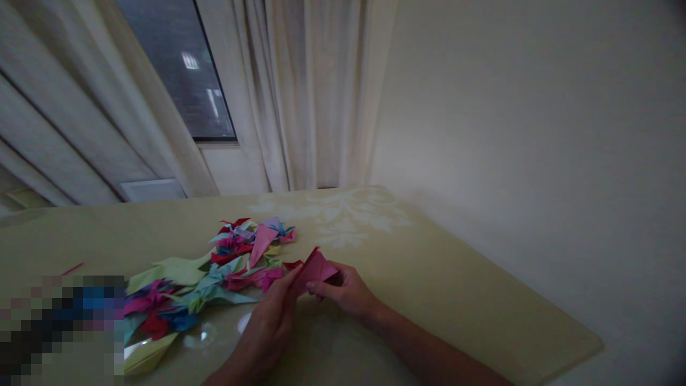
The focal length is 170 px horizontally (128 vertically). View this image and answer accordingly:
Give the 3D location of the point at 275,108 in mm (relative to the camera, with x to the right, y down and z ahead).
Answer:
(-384, -638, 1016)

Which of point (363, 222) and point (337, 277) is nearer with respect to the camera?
point (337, 277)

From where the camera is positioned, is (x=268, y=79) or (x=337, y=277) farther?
(x=268, y=79)

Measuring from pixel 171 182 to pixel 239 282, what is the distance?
3.975 ft

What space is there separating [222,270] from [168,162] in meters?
1.125

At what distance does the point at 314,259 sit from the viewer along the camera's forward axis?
0.301m

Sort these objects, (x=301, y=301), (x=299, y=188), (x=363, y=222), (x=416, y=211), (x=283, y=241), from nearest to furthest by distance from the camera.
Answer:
(x=301, y=301) → (x=283, y=241) → (x=363, y=222) → (x=416, y=211) → (x=299, y=188)

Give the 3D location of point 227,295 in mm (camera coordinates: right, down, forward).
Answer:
(-216, 278, 323)

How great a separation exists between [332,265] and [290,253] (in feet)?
0.619

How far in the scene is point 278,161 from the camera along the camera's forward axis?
3.952ft

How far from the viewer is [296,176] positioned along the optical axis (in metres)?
1.370

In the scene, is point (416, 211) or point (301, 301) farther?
point (416, 211)

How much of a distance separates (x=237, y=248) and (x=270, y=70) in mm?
1162

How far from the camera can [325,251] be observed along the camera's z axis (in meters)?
0.448

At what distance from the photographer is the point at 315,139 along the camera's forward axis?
1.263m

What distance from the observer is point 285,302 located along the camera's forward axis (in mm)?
265

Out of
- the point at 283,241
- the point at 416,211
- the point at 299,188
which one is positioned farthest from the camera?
the point at 299,188

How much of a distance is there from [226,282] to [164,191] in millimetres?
1252

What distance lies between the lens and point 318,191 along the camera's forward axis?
0.781 m

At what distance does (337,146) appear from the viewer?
1.341m

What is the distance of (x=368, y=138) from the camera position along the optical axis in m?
1.457

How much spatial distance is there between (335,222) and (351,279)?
301mm

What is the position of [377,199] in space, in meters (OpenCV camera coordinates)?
(0.176, 0.068, 0.746)
